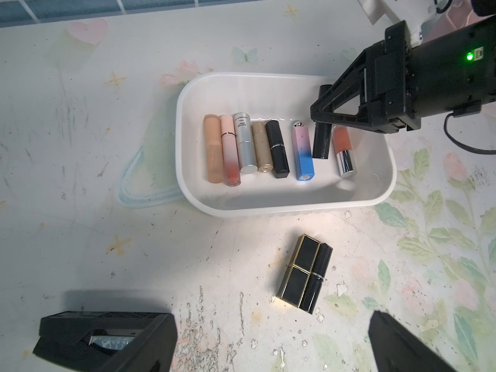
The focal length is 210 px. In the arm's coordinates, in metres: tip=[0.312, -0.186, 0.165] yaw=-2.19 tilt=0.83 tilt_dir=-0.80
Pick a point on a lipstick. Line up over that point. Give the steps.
Lipstick: pixel (273, 130)
Where the gripper would land: (247, 293)
Error right in the image ≈ 0.028 m
Error up in the image ≈ 0.193 m
Image right, in the arm's axes = (cos(yaw), sin(yaw)) = (cos(-2.19), sin(-2.19)) = (-0.580, -0.814)
Image up, in the arm's axes = (-sin(yaw), cos(yaw)) = (0.814, -0.580)
Move = error right * image right + error up * image up = 0.028 * (-0.580, -0.814) + 0.193 * (0.814, -0.580) = (0.141, -0.135) m
Target = tip + move = (0.312, -0.186) + (0.141, -0.135) = (0.453, -0.321) m
Length of the move = sqrt(0.141^2 + (-0.135)^2) = 0.195 m
Already lined up (within 0.02 m)? 0.195 >= 0.02, so no
